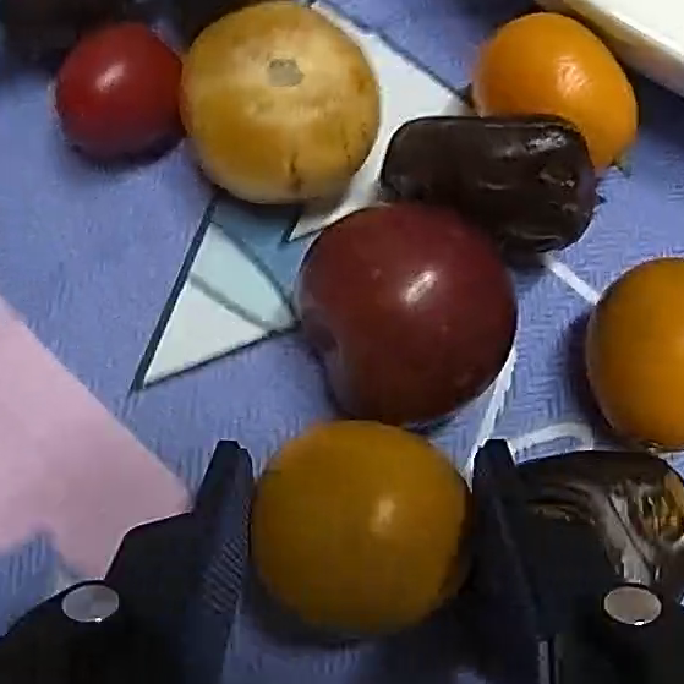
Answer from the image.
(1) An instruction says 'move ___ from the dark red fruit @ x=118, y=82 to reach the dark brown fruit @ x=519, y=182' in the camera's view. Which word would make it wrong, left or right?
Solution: Left
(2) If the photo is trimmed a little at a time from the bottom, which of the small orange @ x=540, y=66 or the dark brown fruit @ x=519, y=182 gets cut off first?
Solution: The dark brown fruit
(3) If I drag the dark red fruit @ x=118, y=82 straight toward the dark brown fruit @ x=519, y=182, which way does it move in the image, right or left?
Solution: Right
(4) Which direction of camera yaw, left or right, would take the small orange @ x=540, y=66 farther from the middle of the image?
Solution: Left
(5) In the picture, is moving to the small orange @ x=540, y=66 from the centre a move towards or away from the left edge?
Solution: Away from
